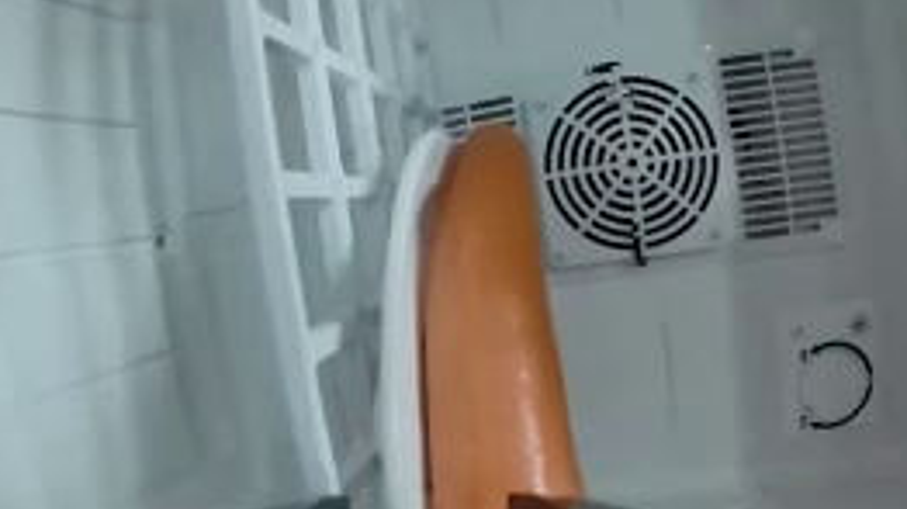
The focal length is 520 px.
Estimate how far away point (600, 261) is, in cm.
24.7
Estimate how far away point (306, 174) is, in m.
0.115
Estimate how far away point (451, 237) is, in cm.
15.9
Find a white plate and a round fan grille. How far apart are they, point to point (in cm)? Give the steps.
White plate: at (406, 500), depth: about 12.7 cm
Round fan grille: at (628, 161), depth: about 23.7 cm
Offset in the image plane: about 14.4 cm
Depth offset = 23.7 - 12.7 = 11.0 cm
Distance = sqrt(offset in the image plane^2 + depth offset^2) = sqrt(14.4^2 + 11.0^2) = 18.1 cm
